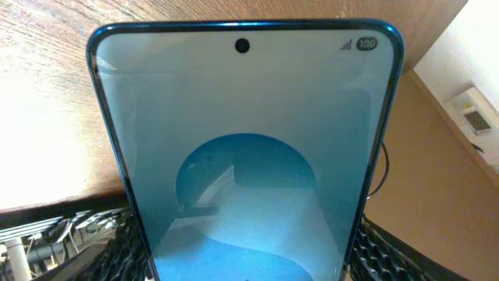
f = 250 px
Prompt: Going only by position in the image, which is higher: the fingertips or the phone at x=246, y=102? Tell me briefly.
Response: The phone at x=246, y=102 is higher in the image.

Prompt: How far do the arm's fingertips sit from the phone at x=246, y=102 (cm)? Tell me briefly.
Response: Distance from the claw tips to the phone at x=246, y=102 is estimated at 5.2 cm.

